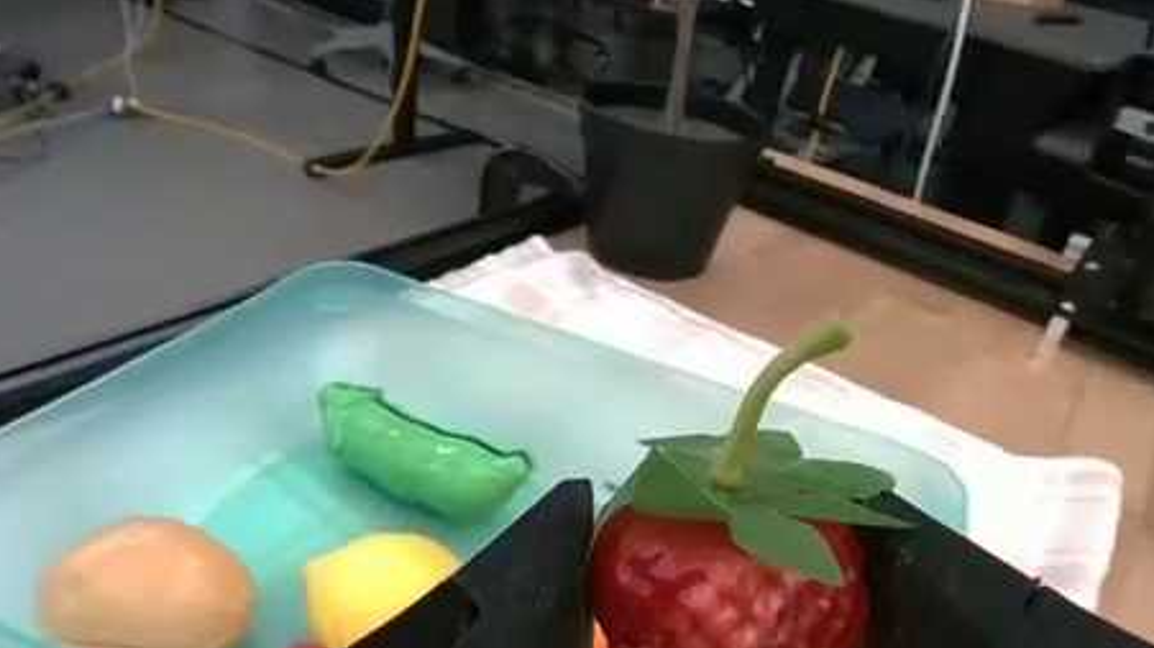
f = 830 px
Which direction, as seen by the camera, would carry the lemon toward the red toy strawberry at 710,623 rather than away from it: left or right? right
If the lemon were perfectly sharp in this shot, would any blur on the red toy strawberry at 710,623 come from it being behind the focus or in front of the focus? in front of the focus
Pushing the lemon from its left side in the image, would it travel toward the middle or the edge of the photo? the middle
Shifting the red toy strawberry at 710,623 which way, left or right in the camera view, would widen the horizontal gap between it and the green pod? right
